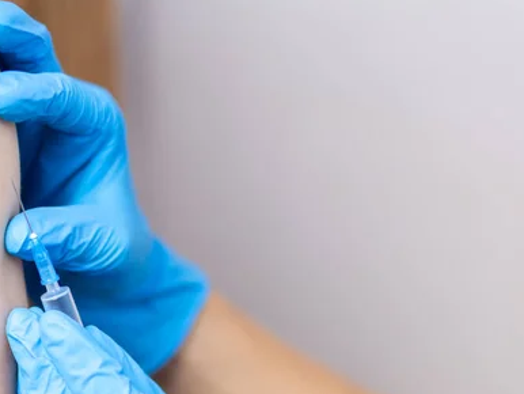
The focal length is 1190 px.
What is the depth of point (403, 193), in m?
0.705
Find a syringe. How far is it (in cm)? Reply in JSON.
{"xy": [48, 273], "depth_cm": 45.1}
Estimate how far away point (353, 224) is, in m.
0.727
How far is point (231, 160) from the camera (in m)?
0.748
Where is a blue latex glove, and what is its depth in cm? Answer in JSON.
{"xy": [84, 197], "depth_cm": 51.0}
